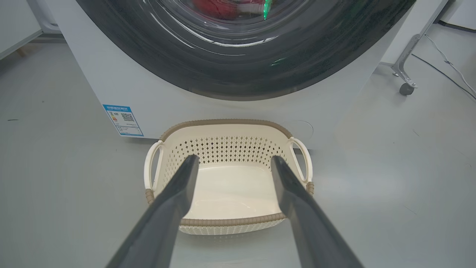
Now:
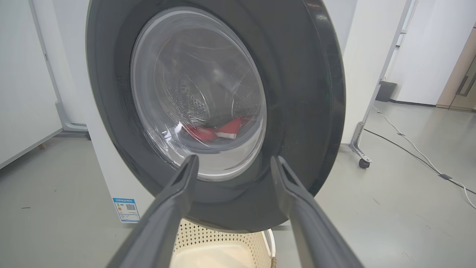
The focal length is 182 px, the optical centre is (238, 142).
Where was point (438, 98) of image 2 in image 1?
out of view
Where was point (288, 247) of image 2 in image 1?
[314, 172]
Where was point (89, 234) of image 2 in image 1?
[85, 148]
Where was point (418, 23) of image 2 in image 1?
out of view
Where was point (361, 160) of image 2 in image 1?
[405, 84]
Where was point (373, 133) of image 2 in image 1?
[419, 58]
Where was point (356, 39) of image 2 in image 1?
out of view
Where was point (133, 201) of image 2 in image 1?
[129, 109]
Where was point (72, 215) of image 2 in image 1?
[64, 127]
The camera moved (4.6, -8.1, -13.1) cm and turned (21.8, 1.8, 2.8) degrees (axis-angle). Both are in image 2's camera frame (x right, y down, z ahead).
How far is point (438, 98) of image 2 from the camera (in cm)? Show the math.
Same point in image 1: out of view, so can't triangulate
Depth by eye ≈ 250.2 cm
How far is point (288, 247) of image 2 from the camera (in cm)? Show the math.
Same point in image 1: (314, 172)
Lens distortion: small
With the camera's turn undone = (314, 172) rotated by (-21.8, -1.8, -2.8) degrees = (321, 246)
Parallax in x = 321 − 288 = 33 px
Pixels from centre = 321 − 238 = 83 px
Depth = (focal length × move right − pixels from centre × move ahead) ÷ parallax = (182 × 4.6 − 83 × (-13.1)) ÷ 33 = (837.2 − (-1087.3)) ÷ 33 = 1924.5 ÷ 33 = 58.3 cm
